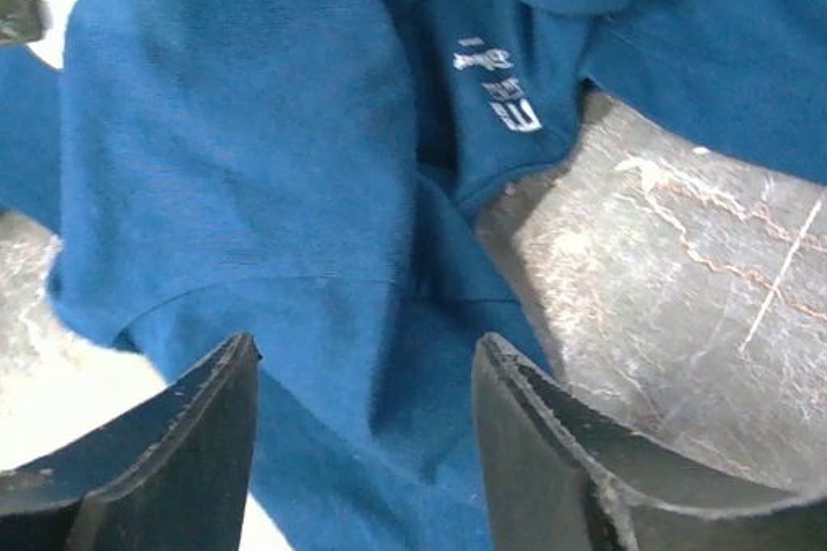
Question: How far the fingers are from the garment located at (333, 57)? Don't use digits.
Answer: Three inches.

